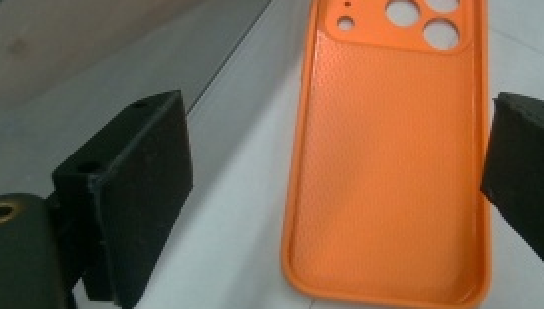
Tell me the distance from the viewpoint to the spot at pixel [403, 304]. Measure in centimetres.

About 14.8 centimetres

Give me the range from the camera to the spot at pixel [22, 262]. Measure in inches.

About 2.5 inches

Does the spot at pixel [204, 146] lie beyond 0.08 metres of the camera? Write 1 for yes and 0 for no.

1

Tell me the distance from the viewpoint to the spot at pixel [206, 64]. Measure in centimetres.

About 17.4 centimetres

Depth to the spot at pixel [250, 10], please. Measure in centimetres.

About 18.6 centimetres

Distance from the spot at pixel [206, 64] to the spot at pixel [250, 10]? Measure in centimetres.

About 3.3 centimetres

